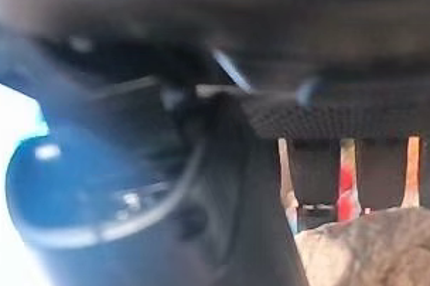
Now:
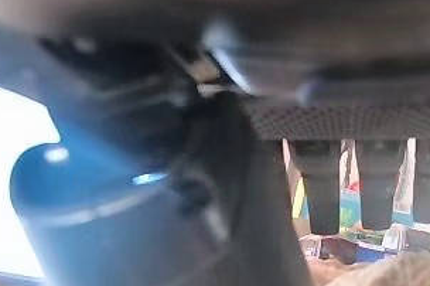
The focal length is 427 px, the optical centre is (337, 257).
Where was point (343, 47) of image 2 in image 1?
on the gripper
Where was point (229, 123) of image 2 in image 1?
on the gripper
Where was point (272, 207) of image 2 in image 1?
on the gripper
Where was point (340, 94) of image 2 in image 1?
on the gripper
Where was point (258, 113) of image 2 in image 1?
on the gripper
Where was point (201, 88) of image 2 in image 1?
on the gripper
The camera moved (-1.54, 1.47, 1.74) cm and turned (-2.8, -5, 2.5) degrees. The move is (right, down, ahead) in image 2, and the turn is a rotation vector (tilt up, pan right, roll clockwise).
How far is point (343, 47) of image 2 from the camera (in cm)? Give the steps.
Match in image 1: it moves with the camera, so can't triangulate
Depth by eye ~ 4.9 cm
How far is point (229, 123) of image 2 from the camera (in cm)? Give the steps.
Match in image 1: it moves with the camera, so can't triangulate
Depth by eye ~ 5.5 cm
